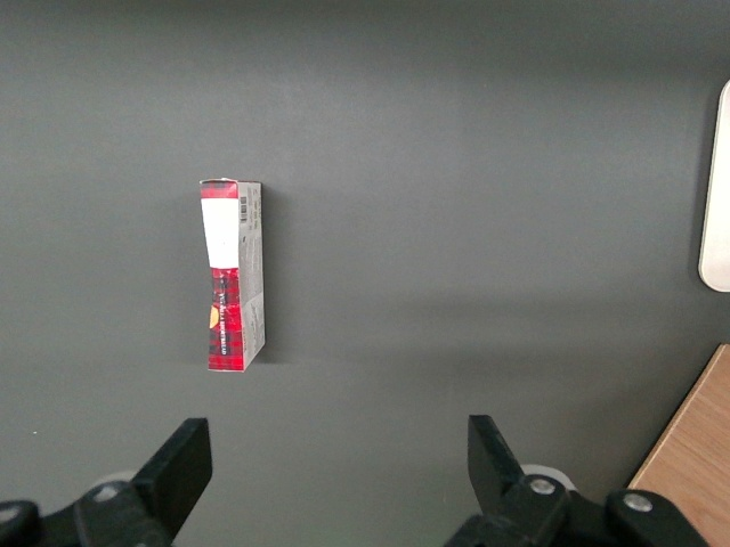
Given the spot at (703, 448) and the spot at (639, 466), return the one farther from the camera. the spot at (639, 466)
Depth of the spot at (406, 92) from the viewer? 19.8 inches
What is the true 3D distance from the spot at (703, 448) to the spot at (639, 466)? 4.1 inches
The spot at (406, 92) is how far from the spot at (302, 150)? 5.4 inches
How much distance lies between the spot at (576, 354) and the spot at (689, 367), point to point? 5.9 inches
I wonder if the spot at (297, 487) is further away from the camera than the spot at (302, 150). Write 1 for yes and 0 for no. 1
